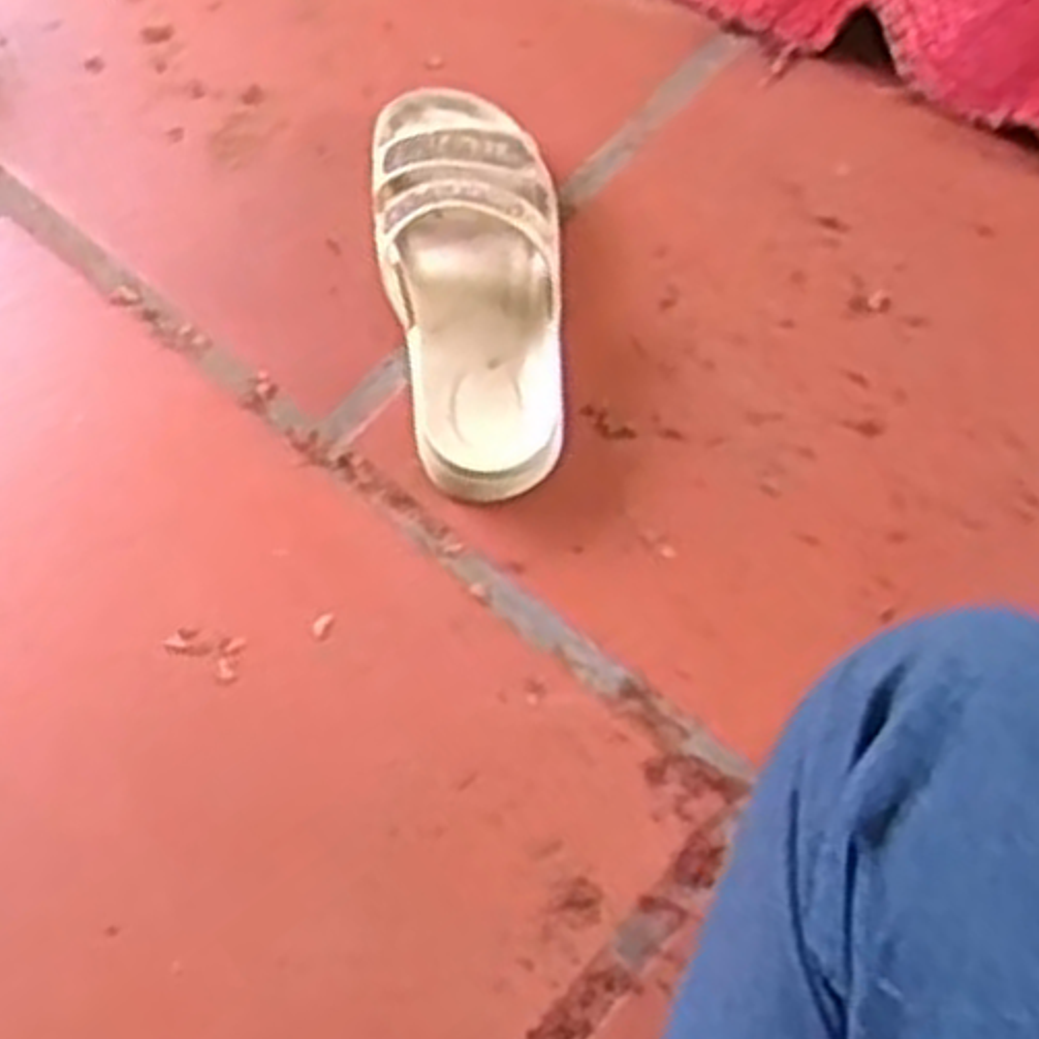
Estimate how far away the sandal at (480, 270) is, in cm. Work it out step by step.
Endpoints: (464, 90), (472, 502)
Actual size ~ 20.6 cm
Size in the image = sqrt((472 - 464)**2 + (502 - 90)**2) = 412 px
Focal length ~ 1590 px
Distance = focal length * actual size / size in the image = 1590 * 20.6 / 412 = 79.5 cm
